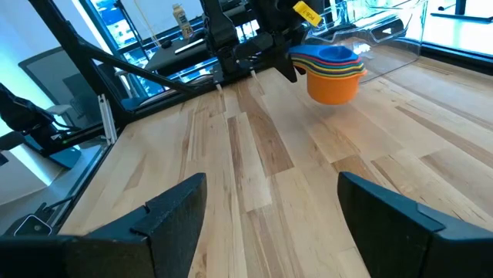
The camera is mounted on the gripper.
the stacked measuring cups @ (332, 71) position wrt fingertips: 10.6 centimetres right; 2.2 centimetres up; 27.7 centimetres forward
